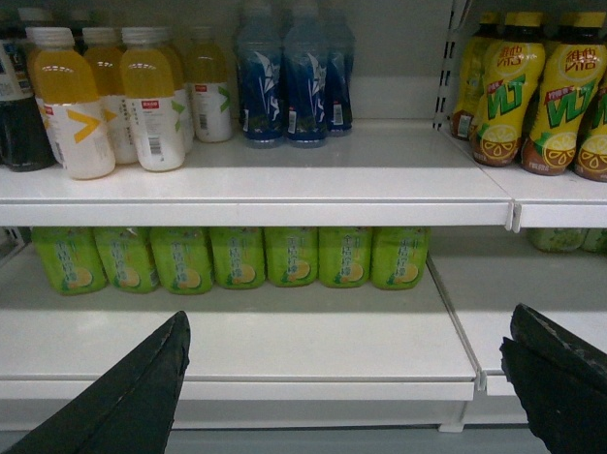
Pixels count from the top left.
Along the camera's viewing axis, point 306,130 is 0.652 m out.
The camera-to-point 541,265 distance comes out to 0.796 m.
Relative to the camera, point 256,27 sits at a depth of 0.596 m.
